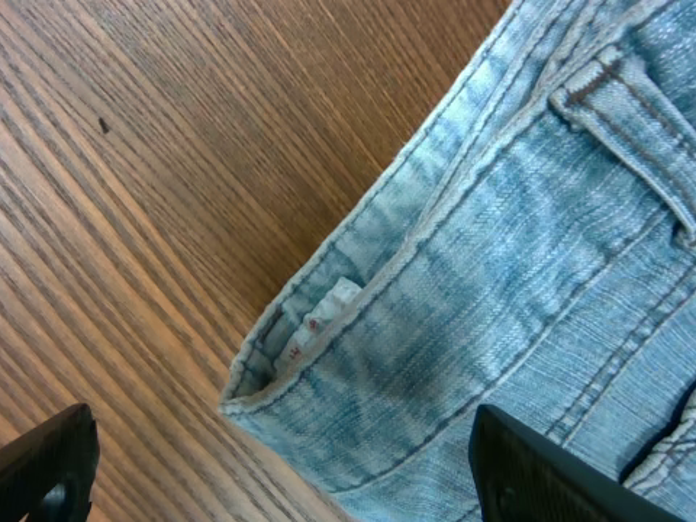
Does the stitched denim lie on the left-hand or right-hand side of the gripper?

Right, that's it.

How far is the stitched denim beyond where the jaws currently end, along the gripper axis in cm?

The stitched denim is 6.1 cm ahead.

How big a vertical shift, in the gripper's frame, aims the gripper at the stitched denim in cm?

Moving 1.4 cm up aligns it.

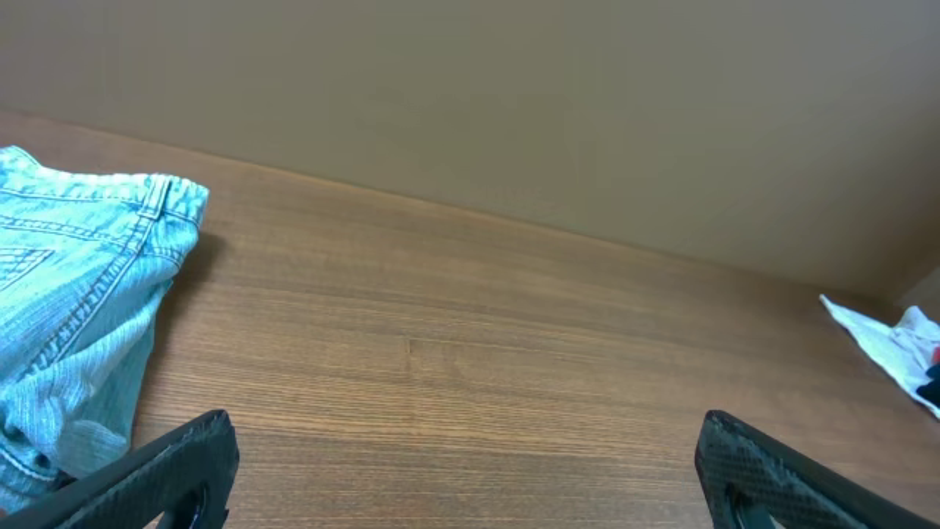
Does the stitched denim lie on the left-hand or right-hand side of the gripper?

Left, that's it.

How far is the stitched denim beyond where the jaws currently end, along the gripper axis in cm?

The stitched denim is 21.9 cm ahead.

